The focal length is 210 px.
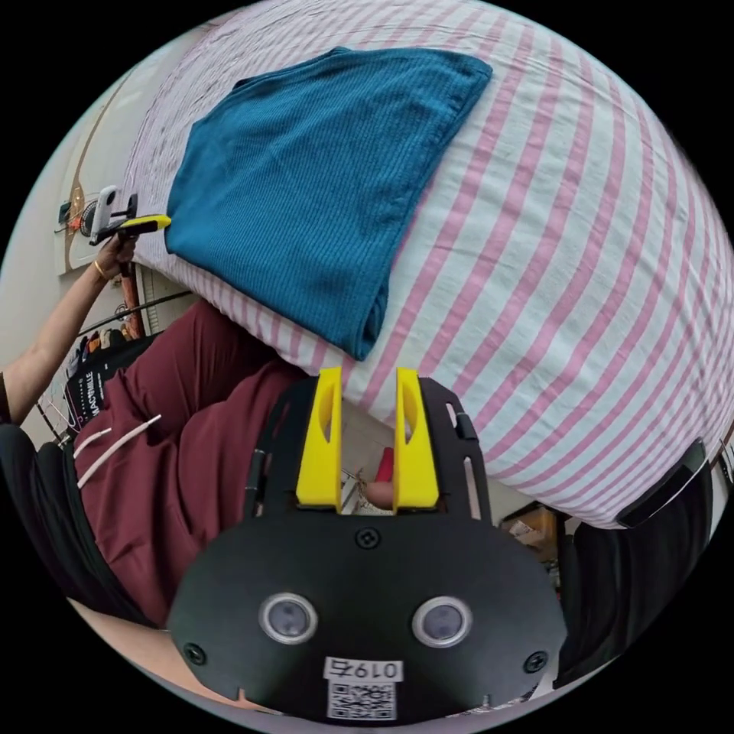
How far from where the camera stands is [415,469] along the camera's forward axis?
0.069 meters

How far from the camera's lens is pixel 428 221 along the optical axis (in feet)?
0.537

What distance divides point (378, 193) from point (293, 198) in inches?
4.40

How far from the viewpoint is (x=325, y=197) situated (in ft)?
0.583

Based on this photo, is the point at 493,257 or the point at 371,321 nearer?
the point at 493,257

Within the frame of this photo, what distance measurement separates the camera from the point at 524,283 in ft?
0.486

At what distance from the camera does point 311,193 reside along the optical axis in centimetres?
18.1

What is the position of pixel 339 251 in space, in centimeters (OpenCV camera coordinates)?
(-3.0, -11.6, 18.3)

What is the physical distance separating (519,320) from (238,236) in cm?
34.3

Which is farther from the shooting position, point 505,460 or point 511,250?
point 505,460

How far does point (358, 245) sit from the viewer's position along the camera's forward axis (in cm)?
17.7

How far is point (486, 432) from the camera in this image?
21.5 centimetres

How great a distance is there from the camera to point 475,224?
0.485 feet

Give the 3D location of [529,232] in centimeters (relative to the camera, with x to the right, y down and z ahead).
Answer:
(13.5, -12.0, 12.8)

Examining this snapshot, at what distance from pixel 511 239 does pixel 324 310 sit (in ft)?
0.617

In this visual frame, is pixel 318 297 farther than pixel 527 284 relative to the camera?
Yes

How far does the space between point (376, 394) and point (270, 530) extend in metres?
0.223

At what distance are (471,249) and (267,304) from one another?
0.750 ft

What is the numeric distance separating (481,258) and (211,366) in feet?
1.794

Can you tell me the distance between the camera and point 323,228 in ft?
0.615

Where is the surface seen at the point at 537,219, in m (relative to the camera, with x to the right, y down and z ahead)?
(0.142, -0.130, 0.119)
